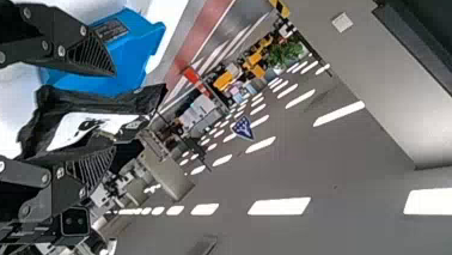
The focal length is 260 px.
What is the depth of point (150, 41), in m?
0.523
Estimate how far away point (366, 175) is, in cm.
287.3
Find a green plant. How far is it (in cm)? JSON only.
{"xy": [283, 53], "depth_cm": 1027.5}
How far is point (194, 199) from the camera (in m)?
5.858
